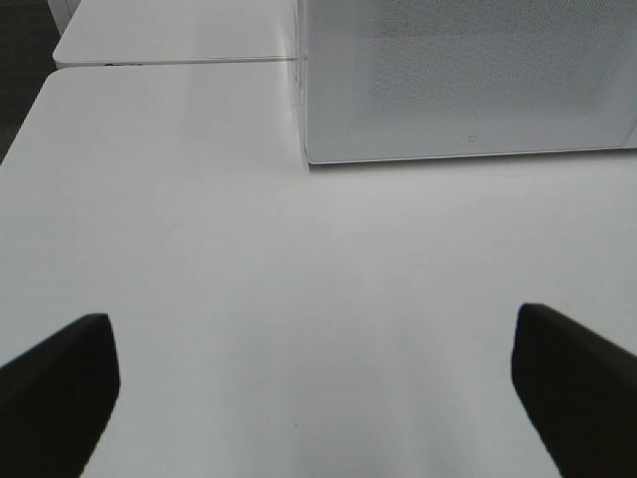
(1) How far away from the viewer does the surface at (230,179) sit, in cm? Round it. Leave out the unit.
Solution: 52
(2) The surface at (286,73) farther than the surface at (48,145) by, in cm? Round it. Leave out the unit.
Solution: 10
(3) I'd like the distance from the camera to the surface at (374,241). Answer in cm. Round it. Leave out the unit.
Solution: 47
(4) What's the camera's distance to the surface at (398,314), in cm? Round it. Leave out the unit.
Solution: 42
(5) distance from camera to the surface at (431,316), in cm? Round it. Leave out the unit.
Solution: 41
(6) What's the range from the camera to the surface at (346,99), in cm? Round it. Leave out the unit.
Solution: 45
